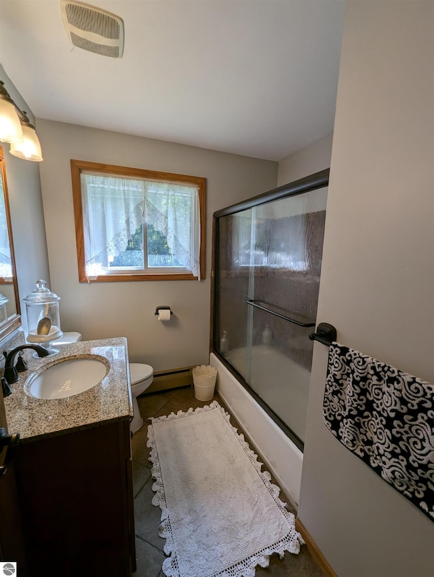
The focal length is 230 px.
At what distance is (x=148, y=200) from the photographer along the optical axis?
2.03 metres

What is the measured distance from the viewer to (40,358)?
4.01 feet

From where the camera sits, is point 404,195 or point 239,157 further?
point 239,157

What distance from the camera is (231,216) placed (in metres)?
2.09

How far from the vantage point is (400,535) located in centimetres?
73

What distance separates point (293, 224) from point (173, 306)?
138 centimetres

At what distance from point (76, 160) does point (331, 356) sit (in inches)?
86.6

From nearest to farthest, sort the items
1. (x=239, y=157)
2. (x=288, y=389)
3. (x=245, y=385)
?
(x=288, y=389)
(x=245, y=385)
(x=239, y=157)

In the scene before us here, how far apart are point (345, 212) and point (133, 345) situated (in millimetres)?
2033

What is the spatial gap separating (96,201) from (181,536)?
2259 millimetres

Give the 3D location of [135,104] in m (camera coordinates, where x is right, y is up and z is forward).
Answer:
(-0.54, 1.23, 1.52)

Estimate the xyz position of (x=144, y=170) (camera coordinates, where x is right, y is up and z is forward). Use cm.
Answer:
(-63, 101, 196)

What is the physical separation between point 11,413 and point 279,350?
1.44 m

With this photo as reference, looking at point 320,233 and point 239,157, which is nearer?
point 320,233

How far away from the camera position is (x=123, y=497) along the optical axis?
85 centimetres

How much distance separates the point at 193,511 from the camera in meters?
1.26

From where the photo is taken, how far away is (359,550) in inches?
34.3

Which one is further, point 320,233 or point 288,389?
point 288,389

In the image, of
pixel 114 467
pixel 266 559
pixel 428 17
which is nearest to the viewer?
pixel 428 17

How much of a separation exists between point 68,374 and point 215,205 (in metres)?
1.83

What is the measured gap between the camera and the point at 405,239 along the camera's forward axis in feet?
2.28

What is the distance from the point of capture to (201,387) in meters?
2.21

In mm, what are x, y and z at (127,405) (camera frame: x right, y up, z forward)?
(-336, -438, 850)
